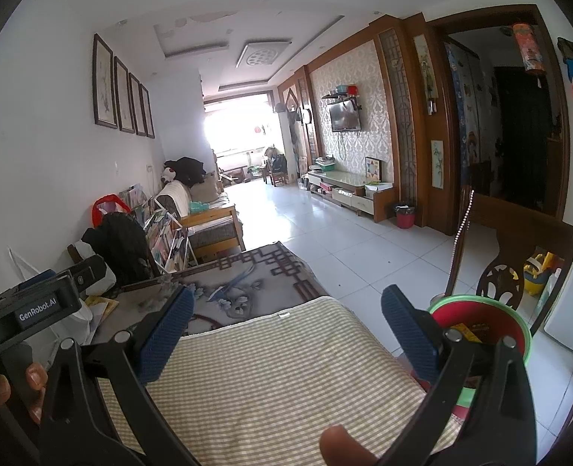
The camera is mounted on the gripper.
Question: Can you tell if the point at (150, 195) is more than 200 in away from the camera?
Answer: no

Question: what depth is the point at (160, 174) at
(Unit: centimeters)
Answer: 275.4 cm

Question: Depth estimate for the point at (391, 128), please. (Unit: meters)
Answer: 2.203 m

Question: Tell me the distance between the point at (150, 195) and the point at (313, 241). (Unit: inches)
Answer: 72.0 in

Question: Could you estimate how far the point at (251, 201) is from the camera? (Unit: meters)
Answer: 4.234 m

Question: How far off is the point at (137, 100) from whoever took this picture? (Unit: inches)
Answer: 75.0 in

